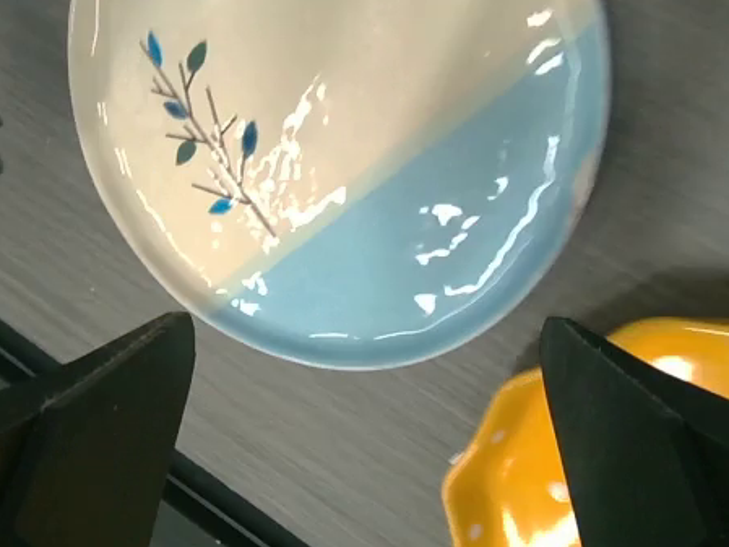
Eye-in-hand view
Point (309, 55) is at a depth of 0.22 m.
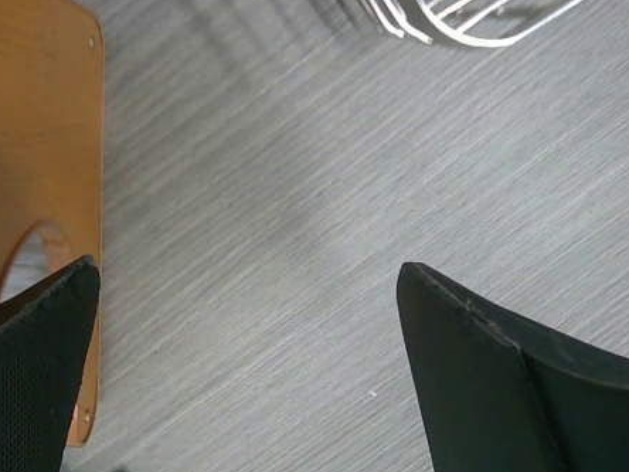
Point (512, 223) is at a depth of 0.28 m.
